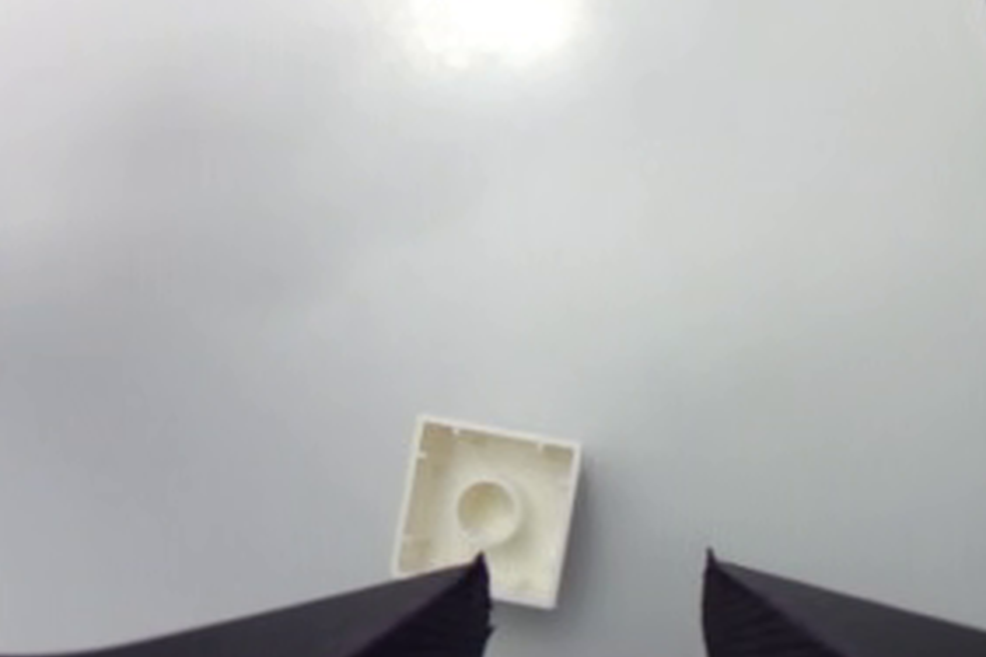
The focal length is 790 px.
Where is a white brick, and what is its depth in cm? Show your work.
Position in the image: (487, 511)
Endpoints: (405, 500), (570, 529)
Size in the image = sqrt((570 - 405)^2 + (529 - 500)^2) = 168 px
Actual size ≈ 3.5 cm
Depth = focal length * actual size / size in the image = 790 * 3.5 / 168 = 16.5 cm
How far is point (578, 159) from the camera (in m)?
0.18
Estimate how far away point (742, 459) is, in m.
0.17
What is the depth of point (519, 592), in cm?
15.9
